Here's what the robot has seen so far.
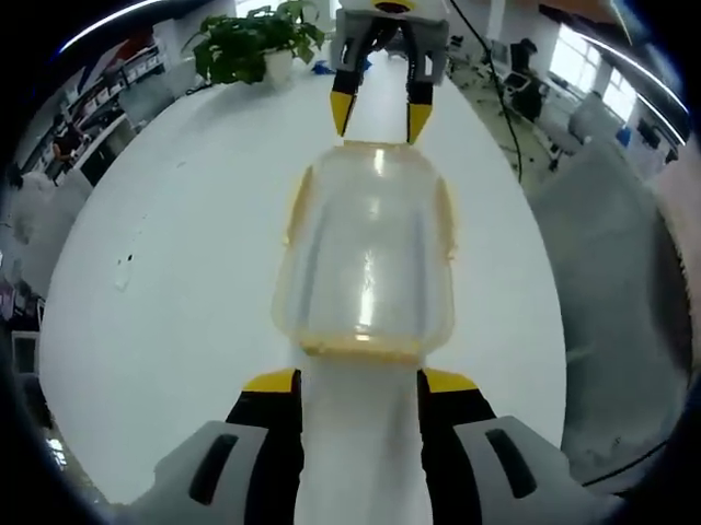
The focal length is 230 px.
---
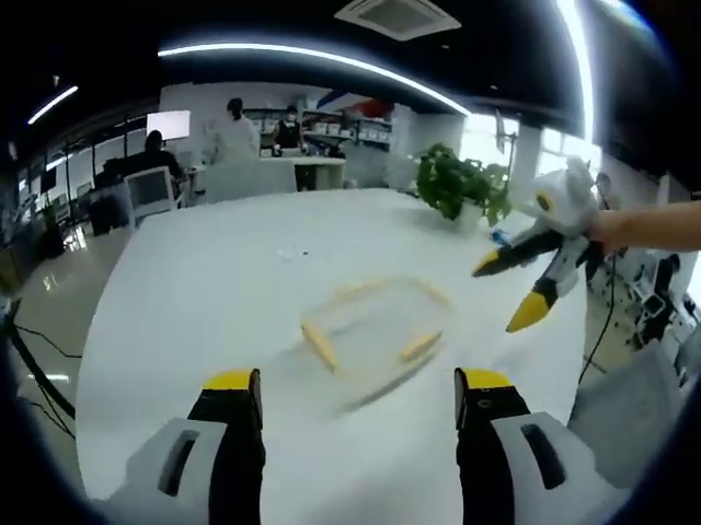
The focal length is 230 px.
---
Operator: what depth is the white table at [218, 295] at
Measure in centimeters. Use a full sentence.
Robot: From the lens, the white table at [218, 295] is about 34.7cm away.
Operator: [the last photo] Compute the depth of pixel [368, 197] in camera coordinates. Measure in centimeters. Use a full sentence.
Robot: The photo places pixel [368, 197] at a depth of 109.1cm.
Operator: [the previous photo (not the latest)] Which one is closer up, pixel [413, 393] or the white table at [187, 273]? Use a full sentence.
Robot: Looking at pixel [413, 393] and the white table at [187, 273], what sits nearer the lens is pixel [413, 393].
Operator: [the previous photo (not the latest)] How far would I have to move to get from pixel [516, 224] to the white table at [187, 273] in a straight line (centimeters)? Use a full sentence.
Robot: The 3D distance between pixel [516, 224] and the white table at [187, 273] comes to 41.1cm.
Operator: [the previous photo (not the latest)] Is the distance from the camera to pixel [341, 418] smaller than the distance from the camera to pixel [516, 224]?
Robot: Yes.
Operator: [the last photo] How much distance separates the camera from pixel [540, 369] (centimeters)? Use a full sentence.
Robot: The distance from the camera to pixel [540, 369] is 25.8cm.
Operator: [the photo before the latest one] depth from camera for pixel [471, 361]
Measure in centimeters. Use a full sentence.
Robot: The z-distance from the camera to pixel [471, 361] is 17.8cm.
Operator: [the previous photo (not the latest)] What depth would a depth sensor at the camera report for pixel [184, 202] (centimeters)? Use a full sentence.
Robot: Pixel [184, 202] is at a depth of 27.0cm.
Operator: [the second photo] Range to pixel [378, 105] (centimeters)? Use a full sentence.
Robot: The z-distance from the camera to pixel [378, 105] is 488.5cm.
